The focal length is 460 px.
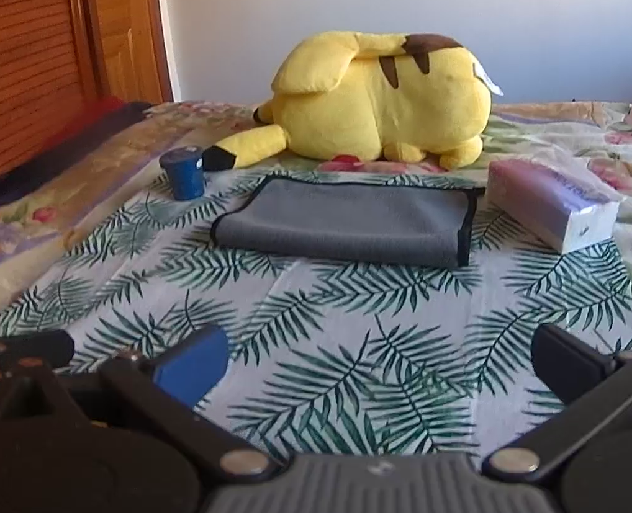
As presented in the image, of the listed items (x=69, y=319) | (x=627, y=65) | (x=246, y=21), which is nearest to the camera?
(x=69, y=319)

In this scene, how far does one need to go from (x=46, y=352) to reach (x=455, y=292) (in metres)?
0.352

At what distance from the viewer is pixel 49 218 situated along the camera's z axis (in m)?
0.664

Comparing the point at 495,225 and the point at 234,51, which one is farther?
the point at 234,51

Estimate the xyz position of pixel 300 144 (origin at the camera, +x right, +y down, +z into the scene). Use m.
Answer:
(-0.028, -0.189, 0.764)

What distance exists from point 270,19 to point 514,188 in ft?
5.083

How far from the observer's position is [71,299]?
47.6cm

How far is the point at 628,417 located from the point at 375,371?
0.967 ft

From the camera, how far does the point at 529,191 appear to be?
476 mm

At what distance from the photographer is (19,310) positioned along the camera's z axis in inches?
18.18

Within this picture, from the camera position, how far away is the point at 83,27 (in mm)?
890

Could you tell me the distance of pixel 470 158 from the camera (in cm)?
72.3

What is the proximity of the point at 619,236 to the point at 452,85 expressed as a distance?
1.154 ft

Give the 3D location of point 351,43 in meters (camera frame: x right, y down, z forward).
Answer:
(0.052, -0.356, 0.713)

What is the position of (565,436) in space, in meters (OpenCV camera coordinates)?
(0.037, 0.028, 0.059)

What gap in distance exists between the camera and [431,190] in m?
0.584

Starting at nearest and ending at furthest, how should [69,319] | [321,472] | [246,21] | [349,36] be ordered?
[321,472] < [69,319] < [349,36] < [246,21]

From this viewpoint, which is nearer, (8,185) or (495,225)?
(495,225)

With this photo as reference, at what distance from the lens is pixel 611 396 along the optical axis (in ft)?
0.217

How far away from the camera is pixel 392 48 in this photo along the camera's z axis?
2.304ft

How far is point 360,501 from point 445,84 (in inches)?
28.19

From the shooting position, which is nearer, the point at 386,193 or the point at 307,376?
the point at 307,376

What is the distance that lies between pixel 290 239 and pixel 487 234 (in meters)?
0.222
